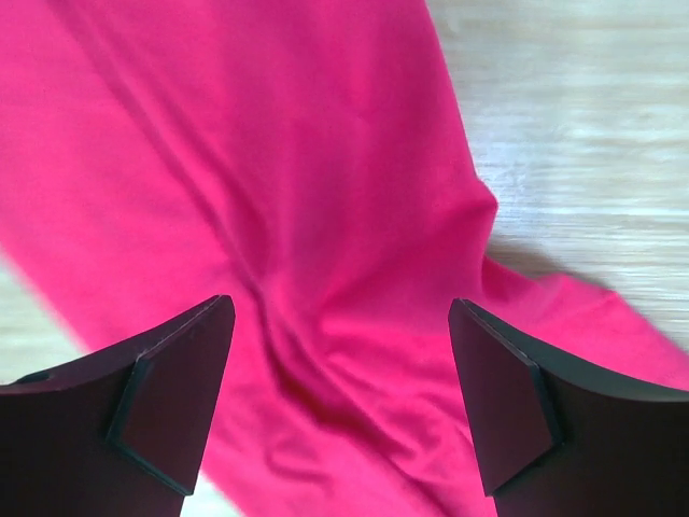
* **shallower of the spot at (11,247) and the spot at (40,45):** The spot at (40,45)
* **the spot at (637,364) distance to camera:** 209 millimetres
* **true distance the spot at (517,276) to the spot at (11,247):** 247 millimetres
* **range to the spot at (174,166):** 184 millimetres
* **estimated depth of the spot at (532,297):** 197 millimetres
